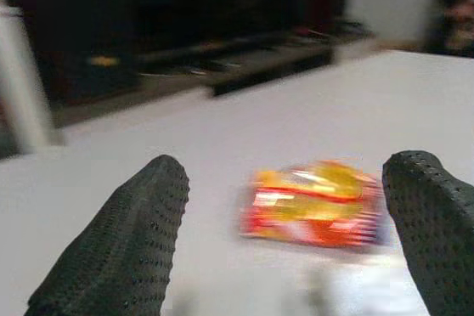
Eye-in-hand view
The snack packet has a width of 9.8 cm.
